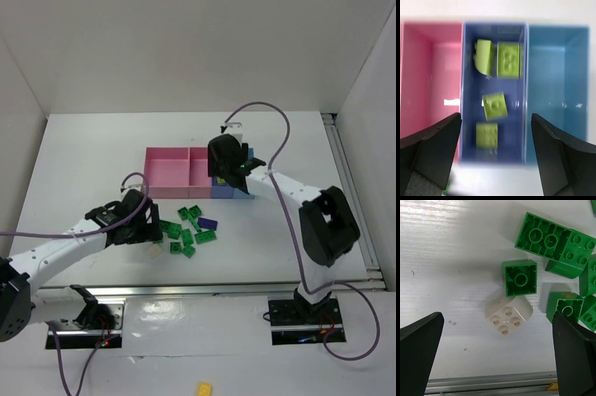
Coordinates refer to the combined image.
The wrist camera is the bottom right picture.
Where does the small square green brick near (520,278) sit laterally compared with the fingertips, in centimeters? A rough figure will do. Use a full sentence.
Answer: Compared with the fingertips, the small square green brick near (520,278) sits off to the side by 3 cm to the right.
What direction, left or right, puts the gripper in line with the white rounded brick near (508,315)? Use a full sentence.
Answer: To grasp the white rounded brick near (508,315), the jaws have to slide right.
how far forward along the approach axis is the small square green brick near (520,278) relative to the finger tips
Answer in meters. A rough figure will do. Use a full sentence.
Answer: The along-axis distance from the fingertips to the small square green brick near (520,278) works out to 0.05 m.
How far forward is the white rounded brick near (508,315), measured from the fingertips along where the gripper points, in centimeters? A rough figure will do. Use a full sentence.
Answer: Along the gripper's pointing direction, the white rounded brick near (508,315) lies ahead of the fingertips by 3 cm.
